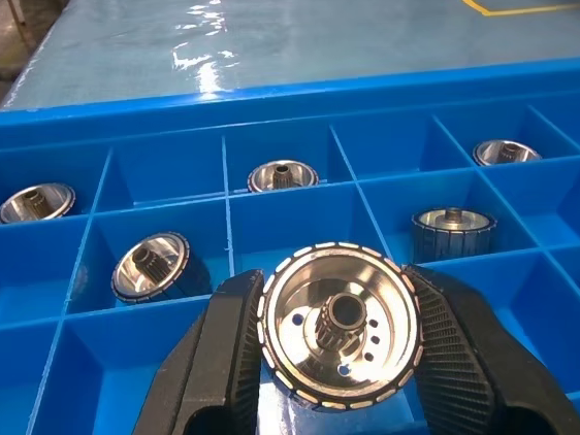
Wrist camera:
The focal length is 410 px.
Suppose the image is mirrored so that its left and right trade places. Is the blue tray seen at (61, 360) then on the left or right side?
A) right B) left
A
Which vertical line of a 3x3 composition grid lies farther from the blue tray seen at (61, 360): right or left?
A) left B) right
B
